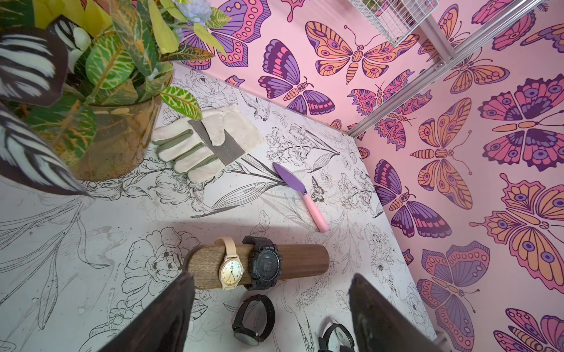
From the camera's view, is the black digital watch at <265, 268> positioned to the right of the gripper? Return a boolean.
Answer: false
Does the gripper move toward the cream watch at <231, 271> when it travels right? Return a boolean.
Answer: false
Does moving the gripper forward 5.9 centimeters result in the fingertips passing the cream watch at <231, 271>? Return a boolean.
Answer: false
